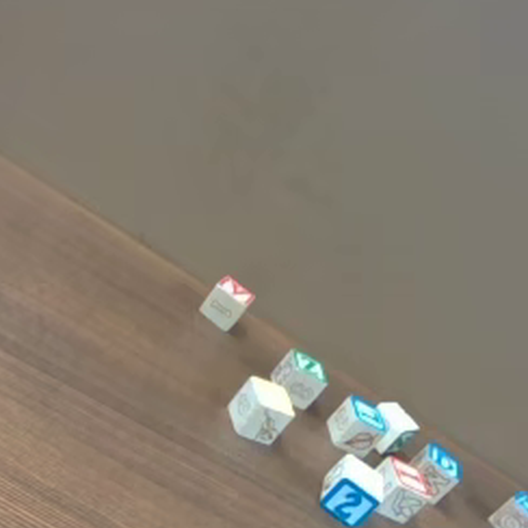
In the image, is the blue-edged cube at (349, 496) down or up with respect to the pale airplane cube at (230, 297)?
down
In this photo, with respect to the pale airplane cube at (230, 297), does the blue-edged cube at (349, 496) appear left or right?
right
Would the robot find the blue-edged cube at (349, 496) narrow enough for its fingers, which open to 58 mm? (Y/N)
Y.
